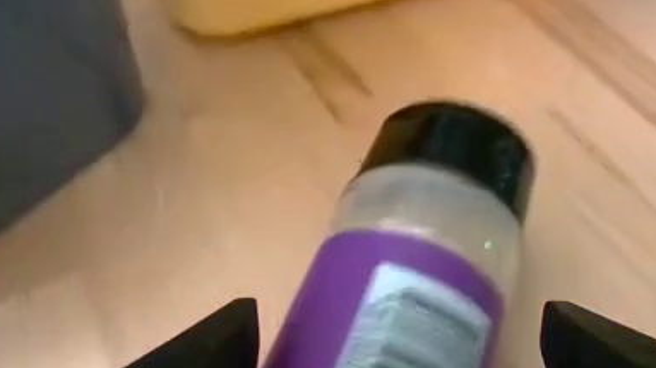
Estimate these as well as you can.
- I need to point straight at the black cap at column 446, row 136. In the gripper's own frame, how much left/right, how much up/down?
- right 0.6 inches, up 1.3 inches
